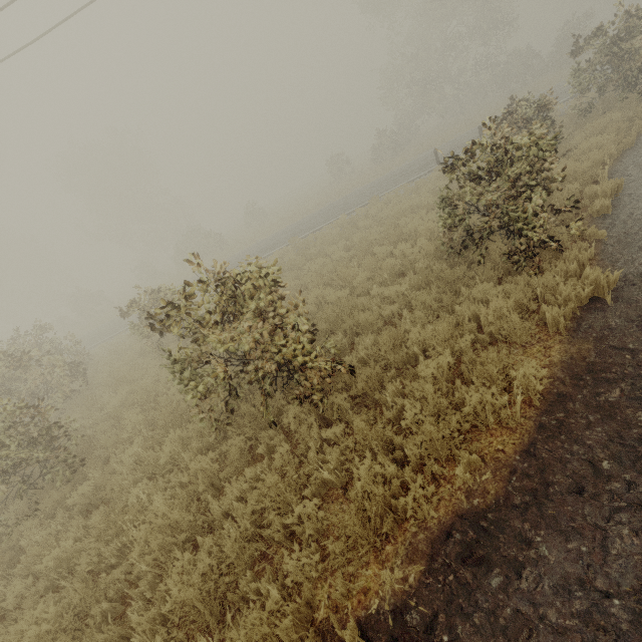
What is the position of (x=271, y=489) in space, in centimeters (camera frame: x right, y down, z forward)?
(-60, 203, 387)

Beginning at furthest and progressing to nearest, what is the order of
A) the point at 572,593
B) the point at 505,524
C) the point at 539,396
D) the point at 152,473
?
the point at 152,473, the point at 539,396, the point at 505,524, the point at 572,593

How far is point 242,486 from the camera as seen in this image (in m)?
4.56

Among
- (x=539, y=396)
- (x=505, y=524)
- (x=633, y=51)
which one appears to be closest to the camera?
(x=505, y=524)

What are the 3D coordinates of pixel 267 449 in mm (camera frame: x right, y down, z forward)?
(-867, 2082, 5184)

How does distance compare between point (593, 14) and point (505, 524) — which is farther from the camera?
point (593, 14)

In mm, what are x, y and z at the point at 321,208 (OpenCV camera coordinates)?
(41, -9240, 26281)

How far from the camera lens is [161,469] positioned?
5938 millimetres

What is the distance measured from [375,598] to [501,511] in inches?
57.4

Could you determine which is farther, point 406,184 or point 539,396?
point 406,184

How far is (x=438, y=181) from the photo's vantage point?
1298 centimetres

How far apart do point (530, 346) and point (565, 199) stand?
4.09 m

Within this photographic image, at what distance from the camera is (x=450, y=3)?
2695 cm

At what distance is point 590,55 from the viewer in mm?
25781

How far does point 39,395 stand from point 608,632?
1482cm

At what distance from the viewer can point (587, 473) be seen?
3076 mm

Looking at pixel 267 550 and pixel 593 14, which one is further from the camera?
pixel 593 14

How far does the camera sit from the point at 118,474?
234 inches

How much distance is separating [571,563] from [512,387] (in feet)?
6.33

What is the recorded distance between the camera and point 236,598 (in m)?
3.38

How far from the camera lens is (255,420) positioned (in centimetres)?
550
